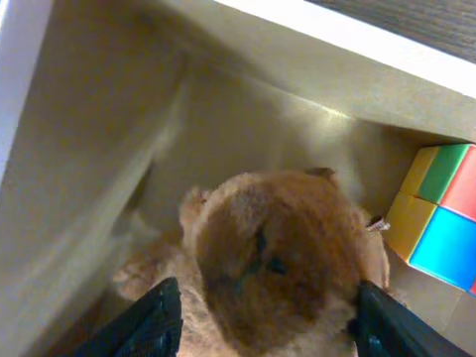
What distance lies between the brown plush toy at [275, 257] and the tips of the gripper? Approx. 1.2 centimeters
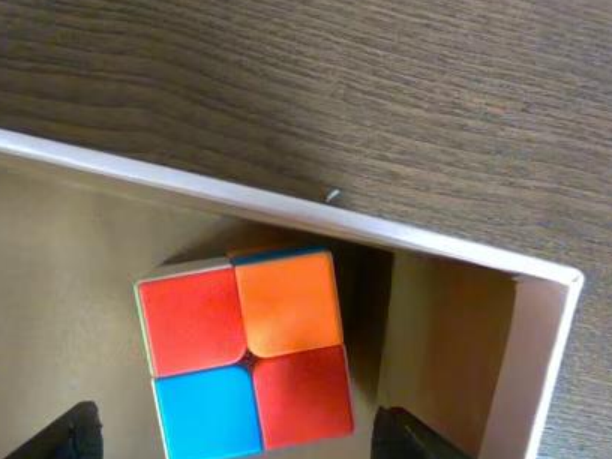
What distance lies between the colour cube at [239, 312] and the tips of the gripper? Approx. 3.4 centimeters
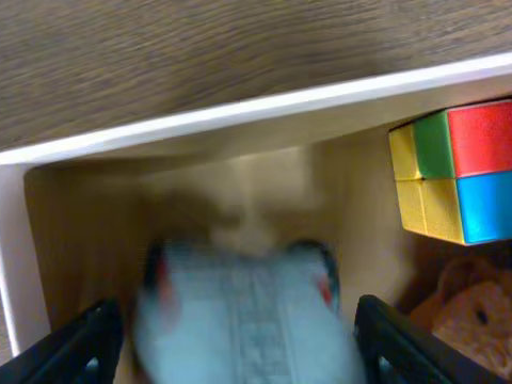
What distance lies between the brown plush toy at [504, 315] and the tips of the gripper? Approx. 7.7 centimeters
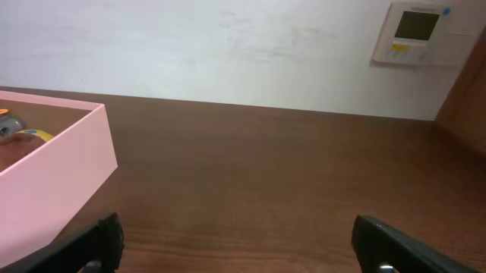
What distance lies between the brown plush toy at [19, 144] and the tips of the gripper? Approx. 27.2 centimeters
